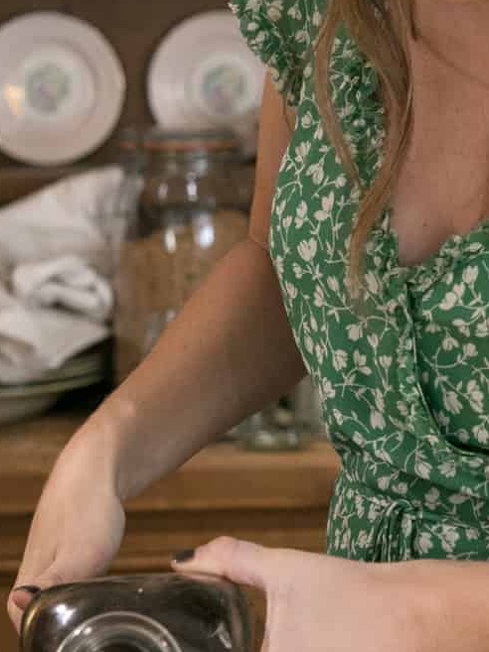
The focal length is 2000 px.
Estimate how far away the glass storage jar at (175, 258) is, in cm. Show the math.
Opposite edges: (153, 129), (124, 380)
True span ≈ 31.7 cm
Span in the image = √((153 − 124)² + (380 − 129)²) = 253 px
Distance from the camera = focal length × true span ÷ span in the image = 2000 × 31.7 ÷ 253 = 250.6 cm
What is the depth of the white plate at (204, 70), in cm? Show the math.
Opposite edges: (203, 12), (203, 131)
True span ≈ 16.8 cm
Span in the image = 131 − 12 = 119 px
Distance from the camera = focal length × true span ÷ span in the image = 2000 × 16.8 ÷ 119 = 282.4 cm
